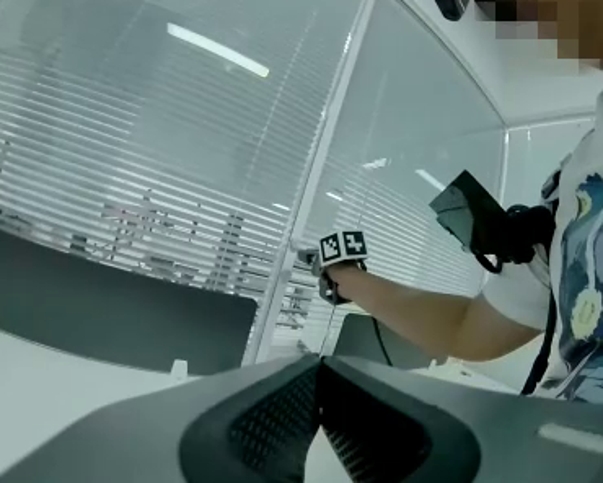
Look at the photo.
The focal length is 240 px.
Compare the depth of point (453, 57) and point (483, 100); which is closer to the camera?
point (453, 57)
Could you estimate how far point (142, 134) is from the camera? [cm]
50.9
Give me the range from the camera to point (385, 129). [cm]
82.3
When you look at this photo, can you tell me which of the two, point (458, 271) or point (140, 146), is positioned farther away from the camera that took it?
point (458, 271)
